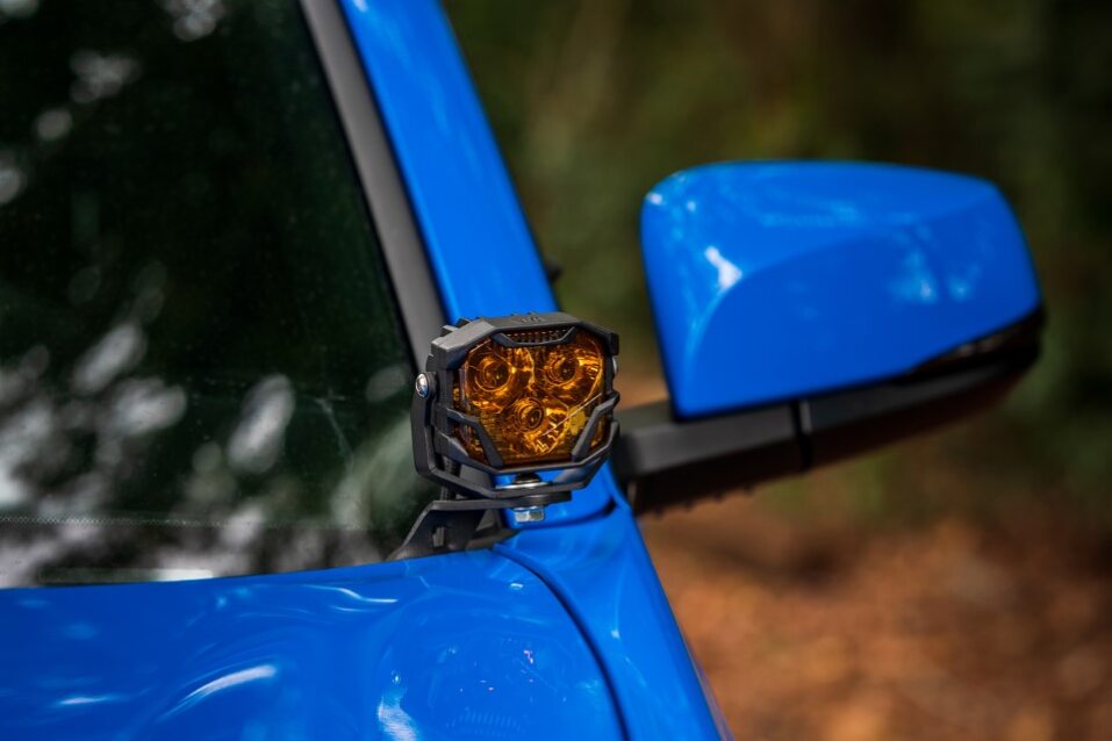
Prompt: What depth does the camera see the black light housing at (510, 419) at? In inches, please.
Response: 34.7 inches from the camera.

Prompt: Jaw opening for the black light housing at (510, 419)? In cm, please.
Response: Close to 9.1 centimeters.

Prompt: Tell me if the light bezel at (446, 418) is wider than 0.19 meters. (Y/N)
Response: N

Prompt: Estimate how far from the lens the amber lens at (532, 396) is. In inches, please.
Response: Maybe 34.8 inches.

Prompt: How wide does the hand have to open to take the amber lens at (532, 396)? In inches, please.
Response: 2.8 inches wide.

